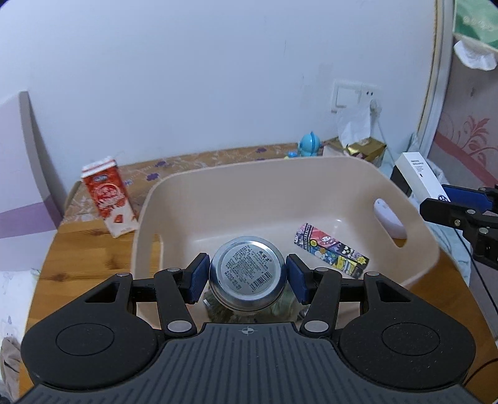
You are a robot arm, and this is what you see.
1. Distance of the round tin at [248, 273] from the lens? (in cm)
13.0 cm
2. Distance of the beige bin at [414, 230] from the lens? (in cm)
21.5 cm
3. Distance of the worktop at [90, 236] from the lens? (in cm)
34.7 cm
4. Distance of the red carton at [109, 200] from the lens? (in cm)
30.7 cm
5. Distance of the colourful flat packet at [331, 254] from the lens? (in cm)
29.3 cm
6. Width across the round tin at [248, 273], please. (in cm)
4.5 cm
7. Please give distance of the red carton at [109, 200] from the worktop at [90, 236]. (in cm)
10.7 cm
